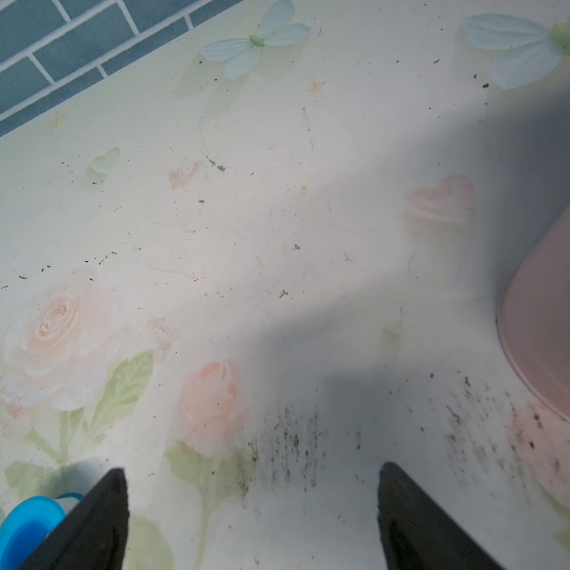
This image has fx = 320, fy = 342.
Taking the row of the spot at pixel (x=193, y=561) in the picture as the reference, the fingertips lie above it.
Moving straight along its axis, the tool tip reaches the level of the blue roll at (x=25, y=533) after 4 cm.
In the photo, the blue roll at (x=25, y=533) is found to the left of the gripper.
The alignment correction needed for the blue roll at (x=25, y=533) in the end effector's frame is 12 cm left and 9 cm down.
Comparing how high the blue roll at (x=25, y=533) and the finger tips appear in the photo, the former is lower.
